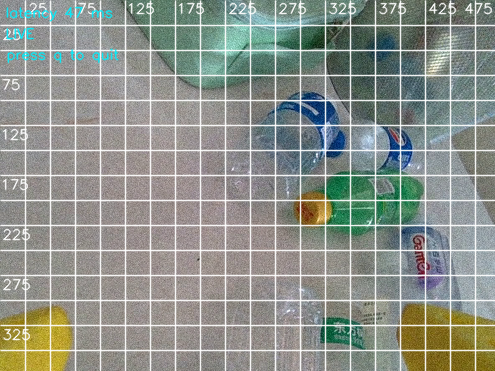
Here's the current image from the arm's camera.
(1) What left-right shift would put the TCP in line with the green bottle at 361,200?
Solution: Right: 113 mm.
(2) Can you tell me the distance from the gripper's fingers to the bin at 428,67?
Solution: Approx. 394 mm.
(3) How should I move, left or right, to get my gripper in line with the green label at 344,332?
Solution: Right.
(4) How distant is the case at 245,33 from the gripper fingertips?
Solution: Approx. 236 mm.
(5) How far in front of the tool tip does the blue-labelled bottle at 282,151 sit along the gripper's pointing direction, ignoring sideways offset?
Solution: Approx. 166 mm.
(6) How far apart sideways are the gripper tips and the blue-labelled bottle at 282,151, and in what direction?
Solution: Right: 37 mm.
